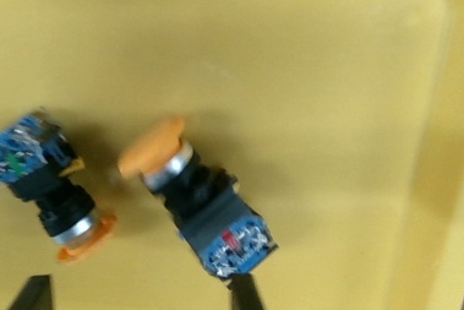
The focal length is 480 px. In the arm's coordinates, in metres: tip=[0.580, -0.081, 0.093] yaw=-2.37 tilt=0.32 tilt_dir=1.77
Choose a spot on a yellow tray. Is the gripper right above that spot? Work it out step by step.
Yellow tray: at (347, 64)
Going straight down, the gripper lands at: (171, 198)
Offset right in the picture ≈ 0.078 m
Offset up in the picture ≈ 0.060 m
Picture right, in the arm's axes = (cos(yaw), sin(yaw)) = (cos(-2.37), sin(-2.37)) = (-0.717, -0.697)
Picture up, in the arm's axes = (-sin(yaw), cos(yaw)) = (0.697, -0.717)
Move = offset right * picture right + offset up * picture up = 0.078 * (-0.717, -0.697) + 0.060 * (0.697, -0.717) = (-0.014, -0.097) m
Target = tip + move = (0.580, -0.081) + (-0.014, -0.097) = (0.566, -0.178) m
Distance to move = sqrt((-0.014)^2 + (-0.097)^2) = 0.098 m
Lined up (within 0.02 m)? 0.098 >= 0.02, so no
